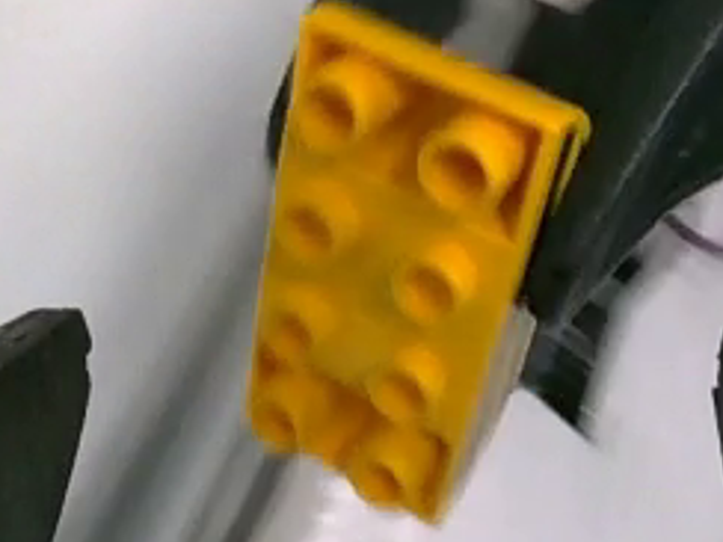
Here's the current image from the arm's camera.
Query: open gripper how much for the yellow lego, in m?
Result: Roughly 0.03 m
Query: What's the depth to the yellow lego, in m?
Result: Roughly 0.12 m
